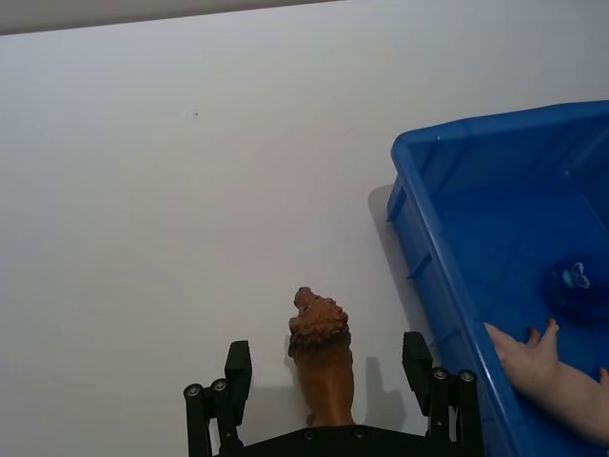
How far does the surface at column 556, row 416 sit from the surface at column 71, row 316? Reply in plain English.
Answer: Measured point to point, the surface at column 71, row 316 and the surface at column 556, row 416 are 29.1 centimetres apart.
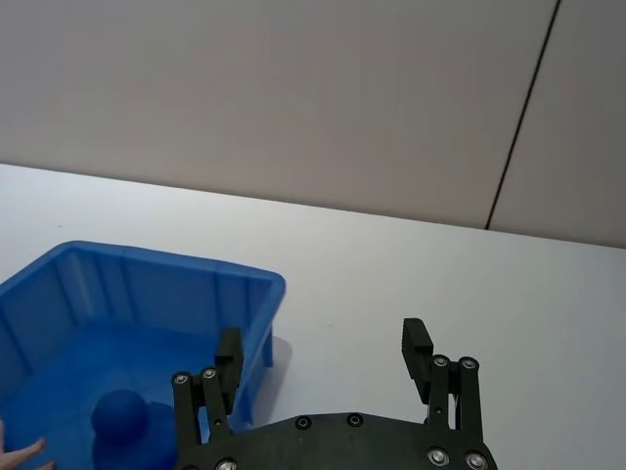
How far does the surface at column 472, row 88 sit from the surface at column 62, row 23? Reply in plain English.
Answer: Measured point to point, the surface at column 62, row 23 and the surface at column 472, row 88 are 49.5 centimetres apart.
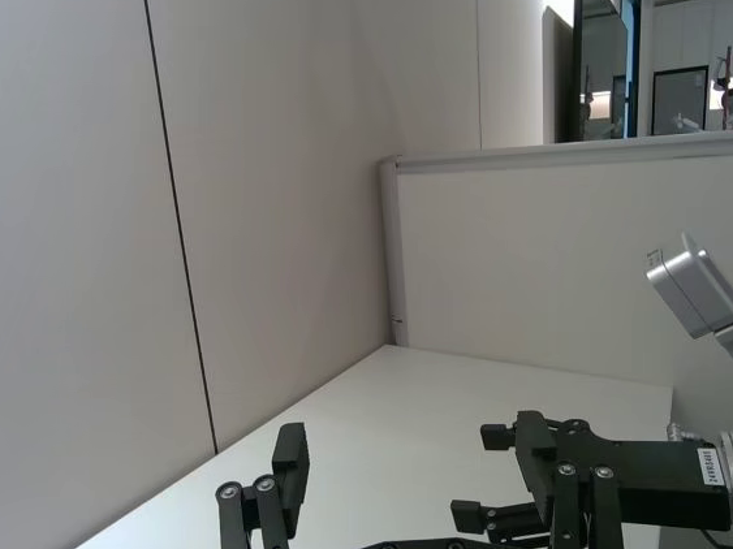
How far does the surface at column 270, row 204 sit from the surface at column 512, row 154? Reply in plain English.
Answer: Measured point to point, the surface at column 512, row 154 and the surface at column 270, row 204 are 37.5 centimetres apart.
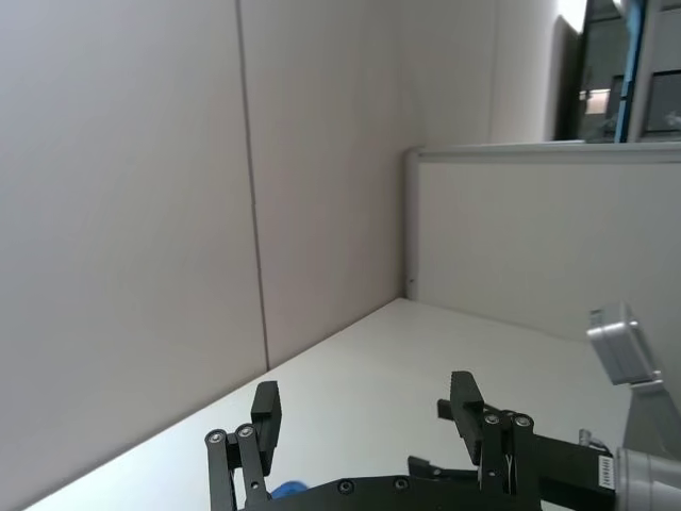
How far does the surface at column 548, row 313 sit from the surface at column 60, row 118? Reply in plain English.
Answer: Measured point to point, the surface at column 60, row 118 and the surface at column 548, row 313 are 82.7 centimetres apart.
